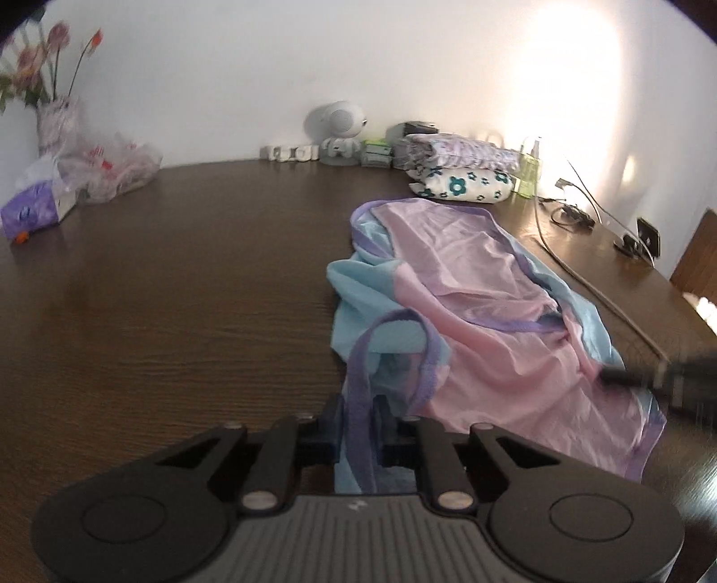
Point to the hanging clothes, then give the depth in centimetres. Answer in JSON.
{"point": null, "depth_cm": null}
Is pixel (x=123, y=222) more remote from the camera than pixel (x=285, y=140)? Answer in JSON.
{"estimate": false}
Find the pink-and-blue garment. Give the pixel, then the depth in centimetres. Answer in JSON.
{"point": [484, 314], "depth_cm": 23.7}
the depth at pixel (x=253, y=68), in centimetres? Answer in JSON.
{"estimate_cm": 51.5}
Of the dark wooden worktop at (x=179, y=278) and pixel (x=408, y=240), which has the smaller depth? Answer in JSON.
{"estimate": "dark wooden worktop at (x=179, y=278)"}
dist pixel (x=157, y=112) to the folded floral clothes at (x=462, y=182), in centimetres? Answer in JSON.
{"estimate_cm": 66.6}
